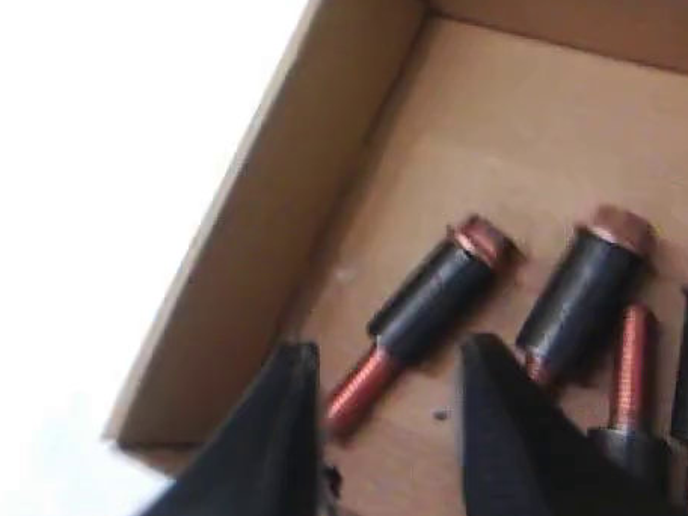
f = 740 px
**Given the point at <628, 314> and the point at <288, 269>, return the one farther from the camera.**
It's the point at <288, 269>.

**The point at <193, 109>: less than 5 inches from camera?**
nope

**The point at <483, 261> and the point at <278, 399>: which is further from the camera?**
The point at <483, 261> is the farther one.

